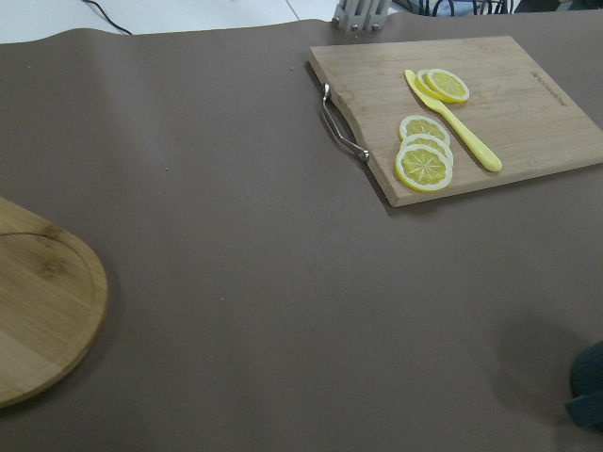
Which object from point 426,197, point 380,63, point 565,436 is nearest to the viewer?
point 565,436

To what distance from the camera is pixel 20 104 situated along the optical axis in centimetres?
41.6

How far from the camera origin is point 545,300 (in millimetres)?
401

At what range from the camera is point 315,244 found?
1.275 ft

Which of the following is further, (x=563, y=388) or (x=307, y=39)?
(x=307, y=39)

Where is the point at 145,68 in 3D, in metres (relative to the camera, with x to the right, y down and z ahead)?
(-0.170, -0.175, 0.477)

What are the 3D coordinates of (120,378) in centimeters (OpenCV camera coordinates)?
(-12.3, 10.1, 29.7)

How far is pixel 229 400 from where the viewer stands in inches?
11.88

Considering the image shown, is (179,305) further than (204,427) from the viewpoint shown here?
Yes

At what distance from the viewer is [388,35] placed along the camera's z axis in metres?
0.60

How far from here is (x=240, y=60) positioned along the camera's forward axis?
0.52 m

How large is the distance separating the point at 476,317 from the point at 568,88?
425 millimetres

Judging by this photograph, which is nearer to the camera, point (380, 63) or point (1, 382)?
point (1, 382)

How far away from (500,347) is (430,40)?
0.44 m

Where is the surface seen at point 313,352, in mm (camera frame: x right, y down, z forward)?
(9, 94, 333)

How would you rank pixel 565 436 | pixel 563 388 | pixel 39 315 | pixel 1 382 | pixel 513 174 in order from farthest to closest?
pixel 513 174
pixel 563 388
pixel 565 436
pixel 39 315
pixel 1 382

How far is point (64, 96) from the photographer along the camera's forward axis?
0.43 m

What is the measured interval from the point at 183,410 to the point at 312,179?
0.24 metres

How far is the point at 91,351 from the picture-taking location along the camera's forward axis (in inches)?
11.92

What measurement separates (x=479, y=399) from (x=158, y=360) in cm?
24.1

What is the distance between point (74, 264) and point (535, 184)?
46.7cm

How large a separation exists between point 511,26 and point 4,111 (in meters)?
0.70

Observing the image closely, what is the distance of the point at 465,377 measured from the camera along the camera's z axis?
344 millimetres
